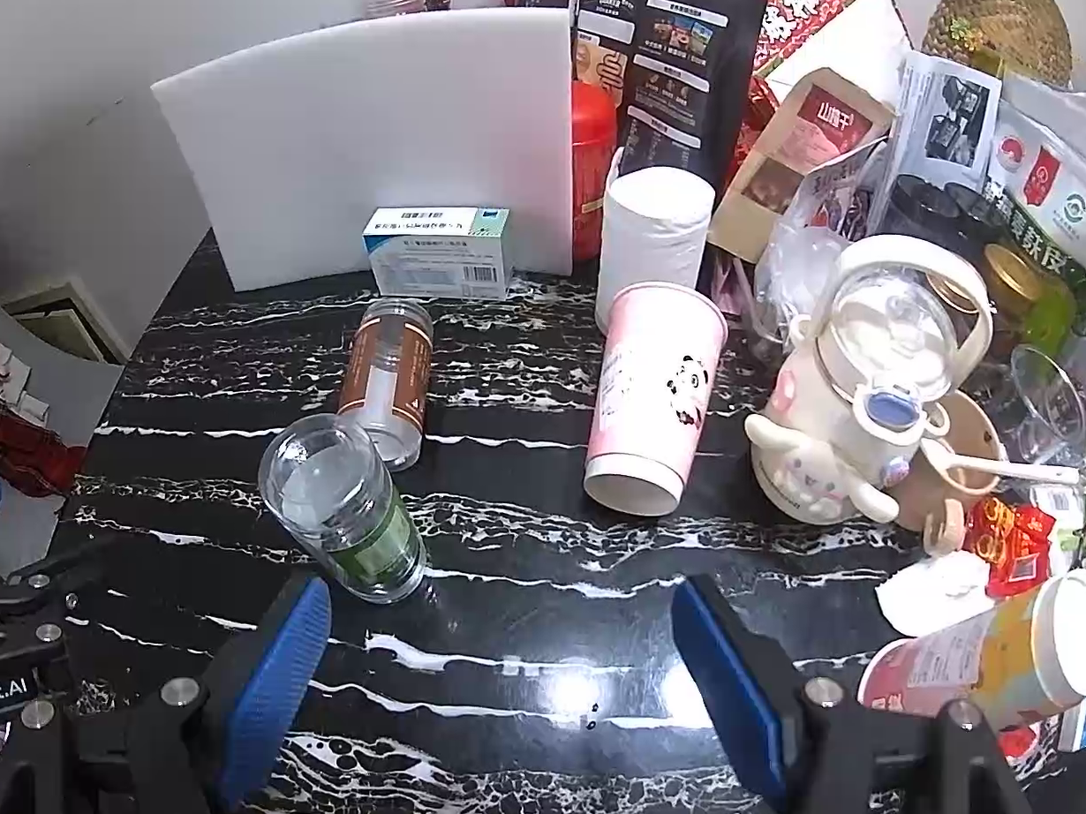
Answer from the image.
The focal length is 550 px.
To drag the cream kettle away from the centre of the photo, which way should it be pulled, left or right?
1. right
2. left
1. right
To push the cream kettle off the nearer of the photo's left and right edges, which side of it do I poke, left or right?
1. left
2. right
1. left
